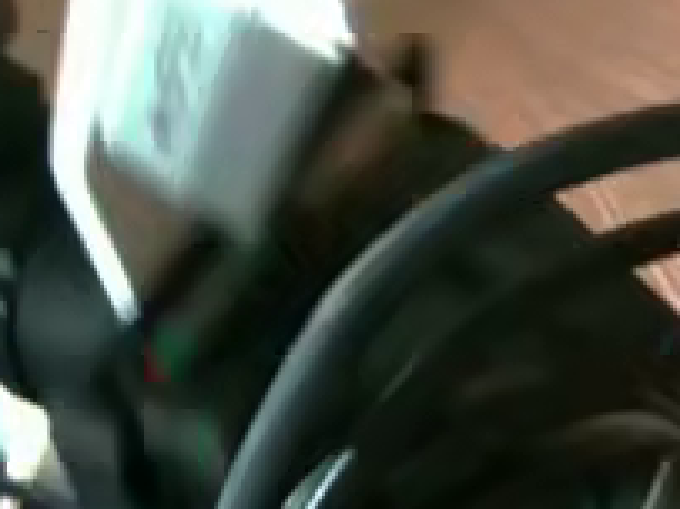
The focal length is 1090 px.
### Between pixel (82, 82) and pixel (447, 58), what's the distance?
(A) 25.2 in
(B) 4.8 in
(C) 14.5 in
(D) 8.4 in
(A)

### Quick one: depth of pixel (21, 259)?
(A) 3.4 in
(B) 7.1 in
(B)

### Does the camera see pixel (108, 169) from a shorter distance than pixel (447, 58)?
(A) No
(B) Yes
(B)

